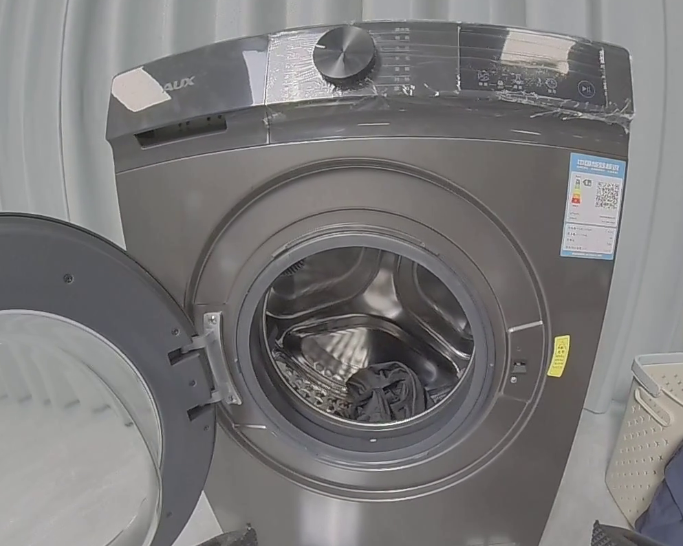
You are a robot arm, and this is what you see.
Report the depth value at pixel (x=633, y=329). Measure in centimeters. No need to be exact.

I'd say 86 cm.

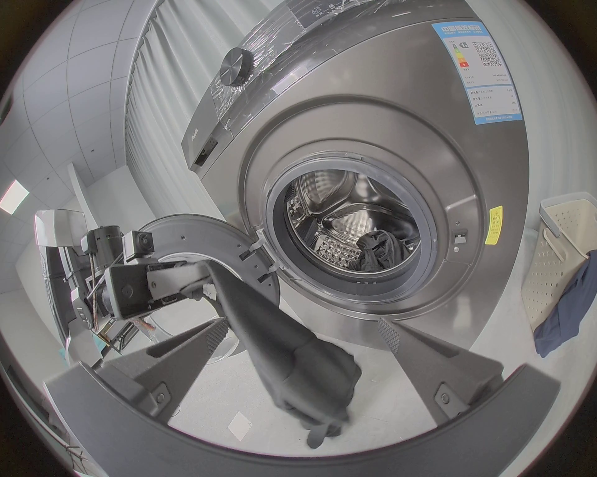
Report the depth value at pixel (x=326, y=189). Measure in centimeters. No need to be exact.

I'd say 55 cm.

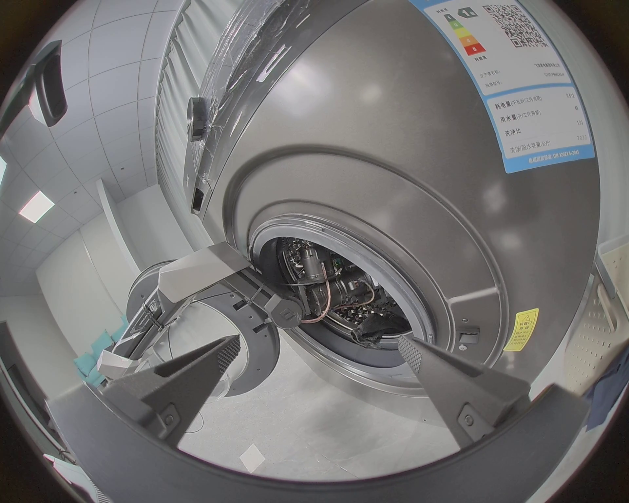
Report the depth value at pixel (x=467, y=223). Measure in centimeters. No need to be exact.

I'd say 8 cm.

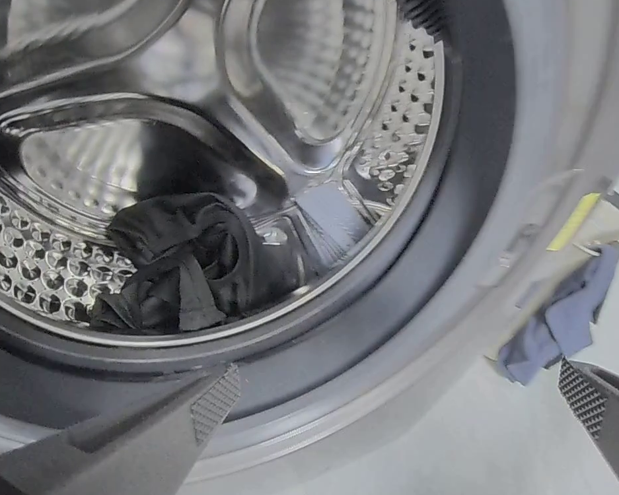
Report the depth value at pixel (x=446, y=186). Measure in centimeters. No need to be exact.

I'd say 19 cm.

